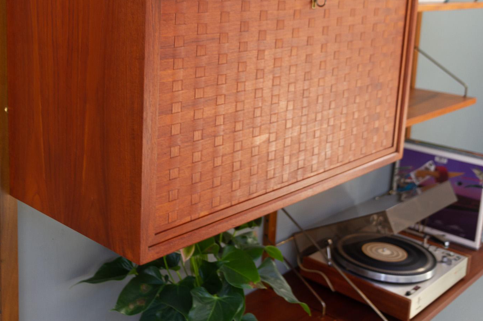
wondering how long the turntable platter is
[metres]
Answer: 0.28
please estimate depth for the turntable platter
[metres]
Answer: 2.39
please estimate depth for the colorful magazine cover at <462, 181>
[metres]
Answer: 2.69
